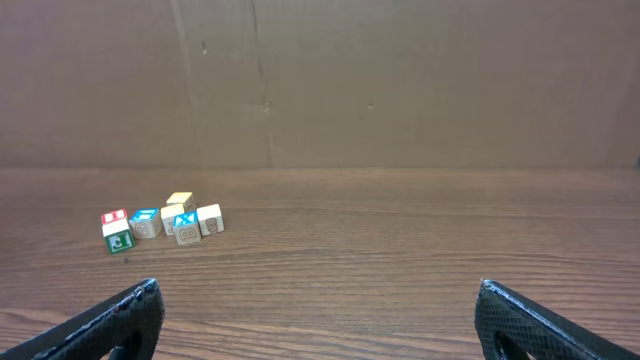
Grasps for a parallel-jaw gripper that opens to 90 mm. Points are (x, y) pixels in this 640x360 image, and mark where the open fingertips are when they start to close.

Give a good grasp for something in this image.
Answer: [[168, 241], [224, 215]]

